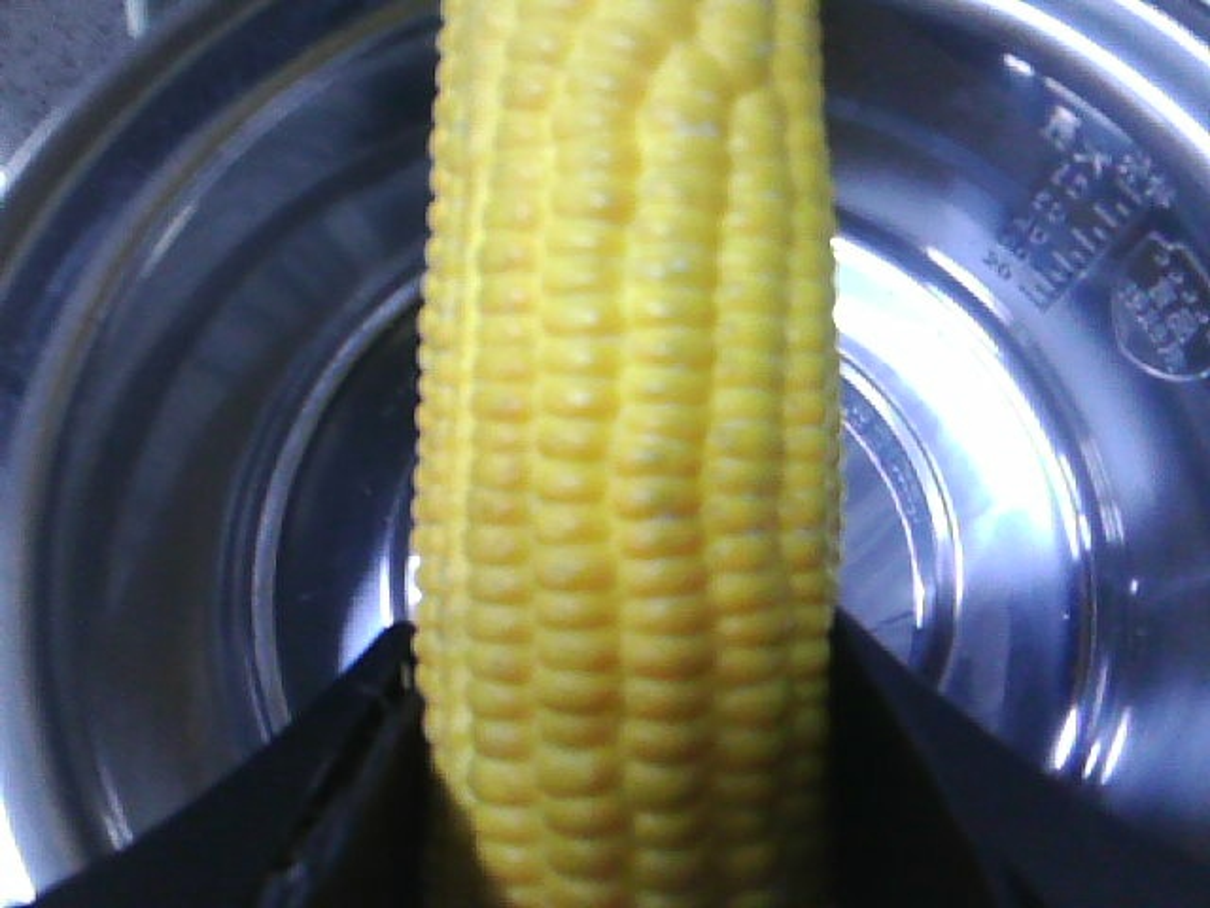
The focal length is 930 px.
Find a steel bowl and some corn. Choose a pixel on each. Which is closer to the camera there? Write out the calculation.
Steel bowl: pixel (1021, 492), depth ≈ 19.2 cm
Corn: pixel (624, 415), depth ≈ 8.5 cm
Depths: 8.5 < 19.2
Answer: corn
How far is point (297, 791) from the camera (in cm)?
7.7
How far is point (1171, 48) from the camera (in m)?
0.15
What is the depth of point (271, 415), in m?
0.19
